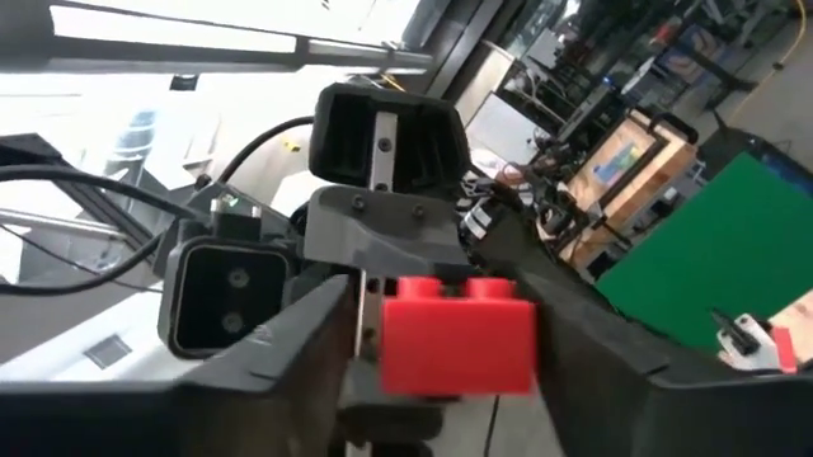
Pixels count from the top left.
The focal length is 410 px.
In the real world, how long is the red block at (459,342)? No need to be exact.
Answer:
3 cm
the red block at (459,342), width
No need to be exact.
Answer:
2 cm
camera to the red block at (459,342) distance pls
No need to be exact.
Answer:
9 cm
